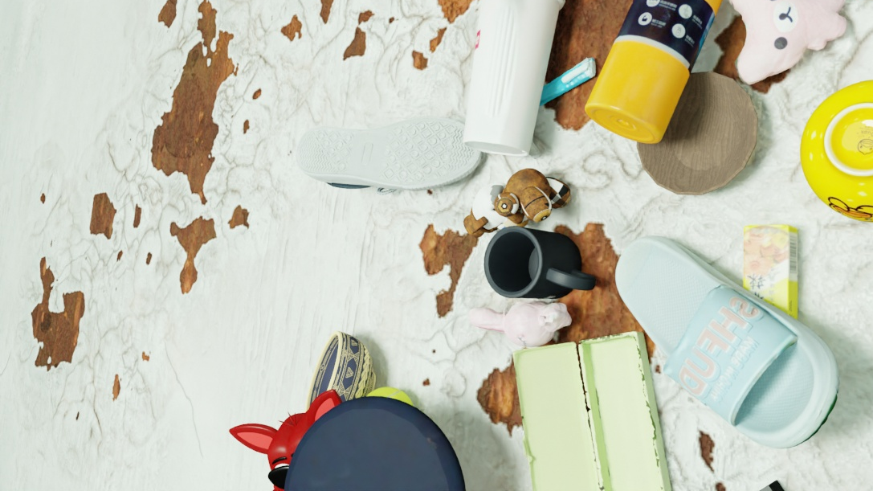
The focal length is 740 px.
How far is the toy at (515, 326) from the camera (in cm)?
76.5
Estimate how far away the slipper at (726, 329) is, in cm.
62.4
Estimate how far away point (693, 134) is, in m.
0.677
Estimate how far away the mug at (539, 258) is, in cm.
74.5
